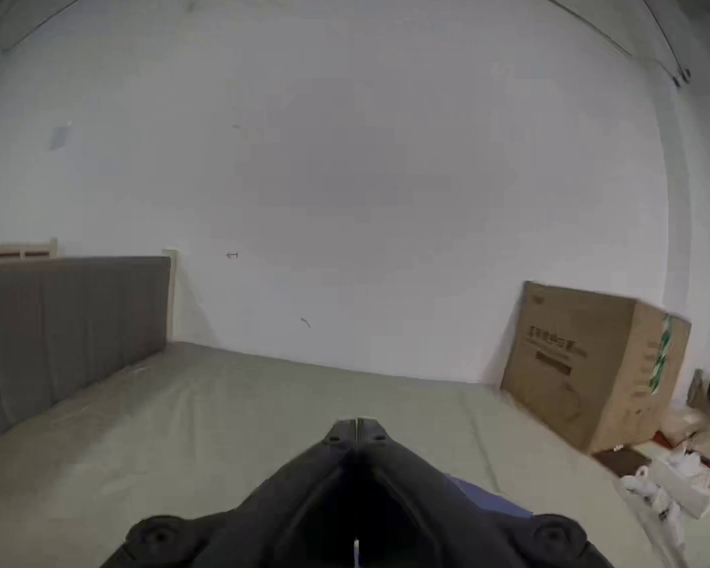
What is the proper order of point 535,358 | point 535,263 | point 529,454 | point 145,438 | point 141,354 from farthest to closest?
point 535,263 > point 535,358 > point 141,354 > point 529,454 > point 145,438

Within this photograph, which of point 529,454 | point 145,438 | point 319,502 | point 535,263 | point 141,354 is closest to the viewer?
point 319,502

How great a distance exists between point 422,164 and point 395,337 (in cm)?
72.4

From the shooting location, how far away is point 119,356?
67.7 centimetres

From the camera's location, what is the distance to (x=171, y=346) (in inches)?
38.61

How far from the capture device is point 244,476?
1.384 feet

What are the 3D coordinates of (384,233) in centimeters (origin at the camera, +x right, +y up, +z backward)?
(11.6, 20.1, -110.8)

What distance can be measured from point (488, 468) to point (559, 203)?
1.229m

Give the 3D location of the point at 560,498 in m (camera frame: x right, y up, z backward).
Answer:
(0.468, -0.473, -0.403)

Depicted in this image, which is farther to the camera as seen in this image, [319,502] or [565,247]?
[565,247]

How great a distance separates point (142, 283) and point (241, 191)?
529mm

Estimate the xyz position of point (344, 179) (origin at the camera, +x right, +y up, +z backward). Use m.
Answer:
(-0.041, 0.418, -1.087)

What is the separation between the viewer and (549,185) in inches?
44.00

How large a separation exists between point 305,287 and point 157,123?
3.617 ft

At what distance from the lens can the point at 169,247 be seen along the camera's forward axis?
42.00 inches

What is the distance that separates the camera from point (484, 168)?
110.4 cm

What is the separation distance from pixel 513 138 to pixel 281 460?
1502 mm

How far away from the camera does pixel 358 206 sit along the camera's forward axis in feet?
3.600

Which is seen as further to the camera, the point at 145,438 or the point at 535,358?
the point at 535,358

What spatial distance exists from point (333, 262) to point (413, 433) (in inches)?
26.89

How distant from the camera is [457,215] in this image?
1.115m

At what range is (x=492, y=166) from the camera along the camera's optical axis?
110.4 centimetres
